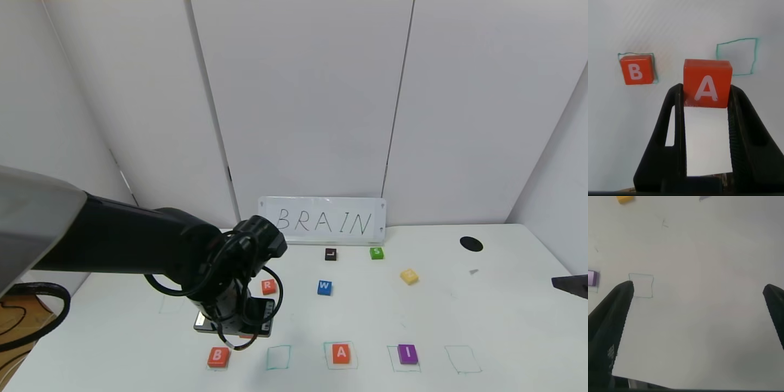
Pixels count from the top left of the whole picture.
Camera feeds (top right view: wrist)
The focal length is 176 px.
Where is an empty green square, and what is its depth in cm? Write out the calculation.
Position in the image: (736, 55)
Edge pixels: (716, 59), (756, 55)
Size in the image = sqrt((756 - 716)^2 + (59 - 55)^2) = 40 px
Physical size: about 4.3 cm
Distance = focal length * physical size / size in the image = 176 * 4.3 / 40 = 18.9 cm
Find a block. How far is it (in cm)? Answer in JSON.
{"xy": [707, 83], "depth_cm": 11.2}
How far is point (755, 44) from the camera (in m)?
0.19
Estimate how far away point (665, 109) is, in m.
0.10
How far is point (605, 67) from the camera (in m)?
0.20
